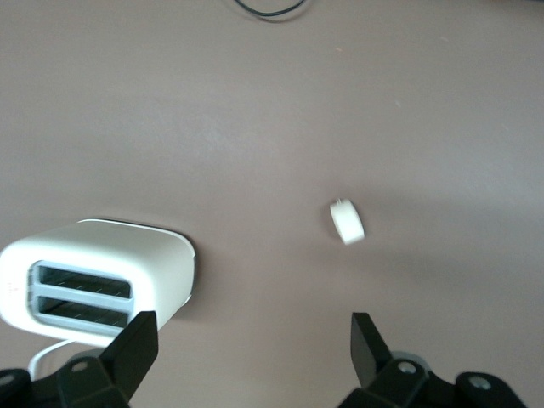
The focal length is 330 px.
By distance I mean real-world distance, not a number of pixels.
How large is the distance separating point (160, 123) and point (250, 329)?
382 mm

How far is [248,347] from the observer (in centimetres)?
57.8

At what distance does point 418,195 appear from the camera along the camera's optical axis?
1.704 ft

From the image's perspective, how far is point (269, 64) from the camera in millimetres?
515

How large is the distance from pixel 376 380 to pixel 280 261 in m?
0.455

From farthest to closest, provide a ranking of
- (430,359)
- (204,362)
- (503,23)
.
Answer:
(204,362)
(430,359)
(503,23)

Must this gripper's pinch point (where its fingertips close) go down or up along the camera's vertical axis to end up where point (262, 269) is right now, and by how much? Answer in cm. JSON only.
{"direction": "down", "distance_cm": 4.3}

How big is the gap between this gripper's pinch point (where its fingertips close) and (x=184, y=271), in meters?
0.372

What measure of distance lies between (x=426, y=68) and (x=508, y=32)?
0.403ft

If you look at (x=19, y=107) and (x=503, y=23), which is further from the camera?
(x=19, y=107)

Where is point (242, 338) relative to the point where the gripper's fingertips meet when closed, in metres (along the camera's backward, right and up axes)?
(-0.413, -0.046, -0.168)

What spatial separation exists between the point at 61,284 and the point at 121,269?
0.096m

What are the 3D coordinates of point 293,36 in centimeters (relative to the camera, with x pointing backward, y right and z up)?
(-50.7, 2.9, 26.4)

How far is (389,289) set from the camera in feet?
1.779

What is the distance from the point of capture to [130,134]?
1.803ft

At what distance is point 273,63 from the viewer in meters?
0.515

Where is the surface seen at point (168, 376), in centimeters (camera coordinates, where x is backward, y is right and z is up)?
(-60.0, -19.4, -30.9)

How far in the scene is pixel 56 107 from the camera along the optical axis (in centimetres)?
55.6

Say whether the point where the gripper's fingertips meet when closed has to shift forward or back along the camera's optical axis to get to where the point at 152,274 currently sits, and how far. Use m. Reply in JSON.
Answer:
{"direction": "forward", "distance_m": 0.256}

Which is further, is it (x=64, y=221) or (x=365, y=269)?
(x=64, y=221)

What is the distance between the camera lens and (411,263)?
53.4cm

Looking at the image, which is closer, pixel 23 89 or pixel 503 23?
pixel 503 23

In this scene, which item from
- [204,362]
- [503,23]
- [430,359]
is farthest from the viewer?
[204,362]

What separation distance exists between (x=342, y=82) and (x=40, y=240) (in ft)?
1.589

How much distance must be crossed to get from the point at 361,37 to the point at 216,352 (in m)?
0.575

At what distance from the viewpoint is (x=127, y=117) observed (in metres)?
0.547

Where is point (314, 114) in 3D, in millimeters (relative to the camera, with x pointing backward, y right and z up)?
(-518, 63, 147)
